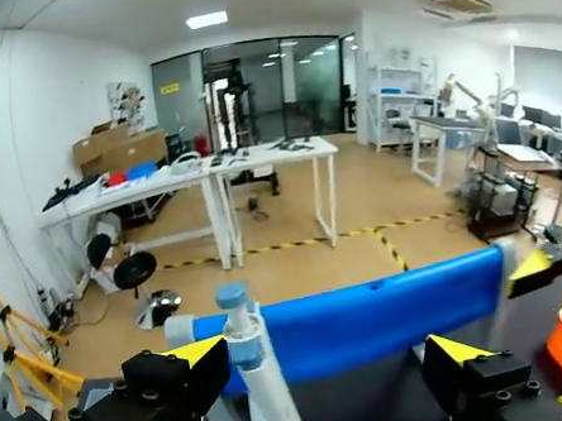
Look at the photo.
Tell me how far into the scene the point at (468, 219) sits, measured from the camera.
2.03 meters.
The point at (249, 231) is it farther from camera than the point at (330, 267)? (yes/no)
Yes.
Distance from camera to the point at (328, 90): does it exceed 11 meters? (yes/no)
No.
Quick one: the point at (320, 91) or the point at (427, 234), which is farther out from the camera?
The point at (320, 91).
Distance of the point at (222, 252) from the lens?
1.89 meters.
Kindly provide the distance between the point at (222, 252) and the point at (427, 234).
1.60 meters.
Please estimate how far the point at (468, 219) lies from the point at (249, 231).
2.02 meters.
